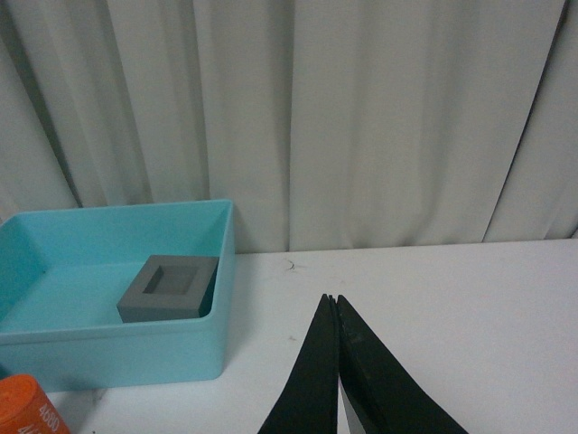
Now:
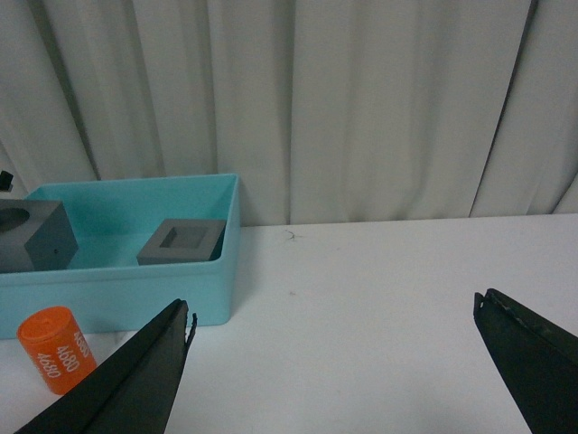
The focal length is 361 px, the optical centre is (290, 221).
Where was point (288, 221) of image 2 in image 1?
[287, 249]
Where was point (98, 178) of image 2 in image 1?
[79, 204]
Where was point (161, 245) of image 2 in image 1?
[145, 291]
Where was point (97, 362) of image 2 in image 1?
[70, 430]
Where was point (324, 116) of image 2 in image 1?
[327, 138]
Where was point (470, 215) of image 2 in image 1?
[483, 240]
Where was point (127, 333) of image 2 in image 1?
[108, 390]
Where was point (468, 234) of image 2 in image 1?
[482, 262]
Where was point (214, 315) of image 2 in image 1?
[205, 370]
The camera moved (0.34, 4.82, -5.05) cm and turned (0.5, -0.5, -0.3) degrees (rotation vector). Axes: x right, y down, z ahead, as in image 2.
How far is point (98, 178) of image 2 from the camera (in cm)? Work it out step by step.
In image 1: (79, 204)
Lens distortion: small
With the camera's turn undone = (79, 204) rotated by (-0.5, 0.5, 0.3) degrees = (83, 206)
Parallax in y = 206 - 178 = 28 px
Pixels from centre = 206 - 221 = -15 px
Depth = (focal length * move down - pixels from centre * move ahead) / parallax = (361 * 4.82 - (-15) * (-5.05)) / 28 = (1740.02 - 75.75) / 28 = 1664.27 / 28 = 59.4 cm
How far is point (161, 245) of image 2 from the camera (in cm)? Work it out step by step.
In image 1: (145, 291)
Lens distortion: small
With the camera's turn undone = (145, 291) rotated by (-0.5, 0.5, 0.3) degrees = (148, 293)
Parallax in y = 293 - 245 = 48 px
Pixels from centre = 293 - 221 = 72 px
Depth = (focal length * move down - pixels from centre * move ahead) / parallax = (361 * 4.82 - 72 * (-5.05)) / 48 = (1740.02 - (-363.6)) / 48 = 2103.62 / 48 = 43.8 cm
